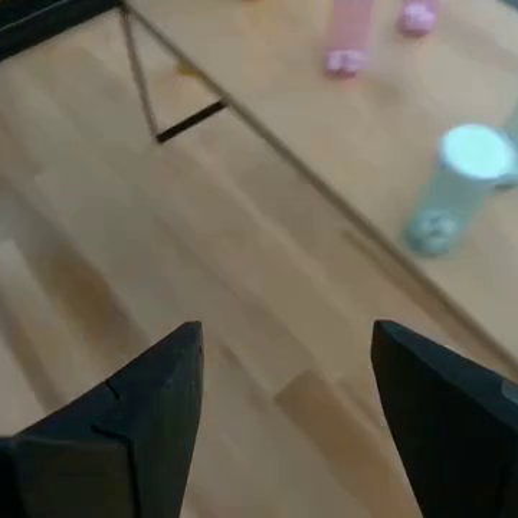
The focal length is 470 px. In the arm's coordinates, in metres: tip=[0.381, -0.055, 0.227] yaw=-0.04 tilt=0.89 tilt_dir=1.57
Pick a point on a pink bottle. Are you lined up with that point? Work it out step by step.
Pink bottle: at (351, 65)
Spot straight below the gripper: (286, 466)
Offset right in the picture ≈ 0.044 m
Offset up in the picture ≈ 0.197 m
Picture right, in the arm's axes = (cos(yaw), sin(yaw)) = (cos(-0.04), sin(-0.04)) = (0.999, -0.040)
Picture up, in the arm's axes = (-sin(yaw), cos(yaw)) = (0.040, 0.999)
Move = offset right * picture right + offset up * picture up = 0.044 * (0.999, -0.040) + 0.197 * (0.040, 0.999) = (0.052, 0.195) m
Target = tip + move = (0.381, -0.055) + (0.052, 0.195) = (0.433, 0.140) m
Length of the move = sqrt(0.052^2 + 0.195^2) = 0.202 m
Lined up (within 0.02 m)? 0.202 >= 0.02, so no
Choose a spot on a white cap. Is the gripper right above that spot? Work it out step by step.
White cap: at (476, 148)
Spot straight below the gripper: (286, 466)
Offset right in the picture ≈ 0.071 m
Offset up in the picture ≈ 0.082 m
Picture right, in the arm's axes = (cos(yaw), sin(yaw)) = (cos(-0.04), sin(-0.04)) = (0.999, -0.040)
Picture up, in the arm's axes = (-sin(yaw), cos(yaw)) = (0.040, 0.999)
Move = offset right * picture right + offset up * picture up = 0.071 * (0.999, -0.040) + 0.082 * (0.040, 0.999) = (0.074, 0.079) m
Target = tip + move = (0.381, -0.055) + (0.074, 0.079) = (0.455, 0.024) m
Length of the move = sqrt(0.074^2 + 0.079^2) = 0.108 m
Lined up (within 0.02 m)? 0.108 >= 0.02, so no
